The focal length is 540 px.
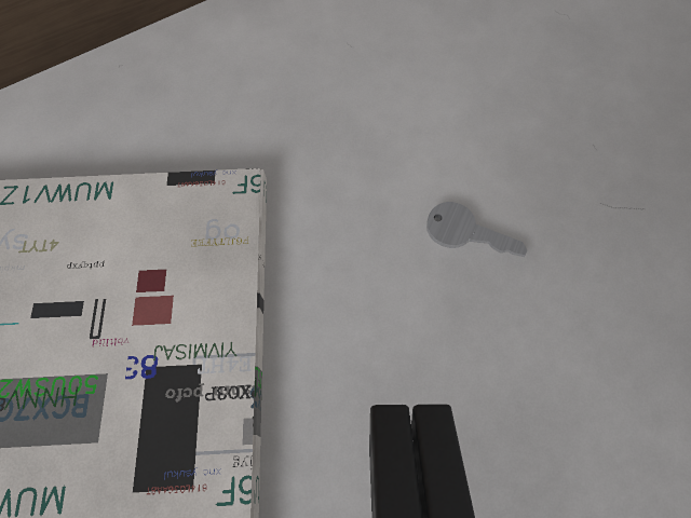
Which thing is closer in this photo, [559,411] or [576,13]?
[559,411]

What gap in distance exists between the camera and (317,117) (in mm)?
281

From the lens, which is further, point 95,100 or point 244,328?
point 95,100

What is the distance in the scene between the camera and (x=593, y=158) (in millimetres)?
265

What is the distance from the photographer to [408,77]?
0.950ft

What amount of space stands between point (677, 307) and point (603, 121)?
0.102 meters

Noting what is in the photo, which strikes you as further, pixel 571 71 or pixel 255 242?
pixel 571 71

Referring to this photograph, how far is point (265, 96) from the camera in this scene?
0.287 m

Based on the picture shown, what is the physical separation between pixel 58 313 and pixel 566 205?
23.2 cm

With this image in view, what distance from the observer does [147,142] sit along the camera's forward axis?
0.910 ft

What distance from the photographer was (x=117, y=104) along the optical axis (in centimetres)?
28.8

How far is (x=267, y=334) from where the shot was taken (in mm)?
235

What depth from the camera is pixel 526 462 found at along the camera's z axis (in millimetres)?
210

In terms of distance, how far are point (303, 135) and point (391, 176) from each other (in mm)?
51

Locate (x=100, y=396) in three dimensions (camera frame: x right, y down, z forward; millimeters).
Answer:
(-96, 54, 215)

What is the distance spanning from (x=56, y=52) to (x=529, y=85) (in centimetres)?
58.3

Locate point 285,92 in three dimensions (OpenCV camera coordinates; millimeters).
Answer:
(-32, -89, 288)
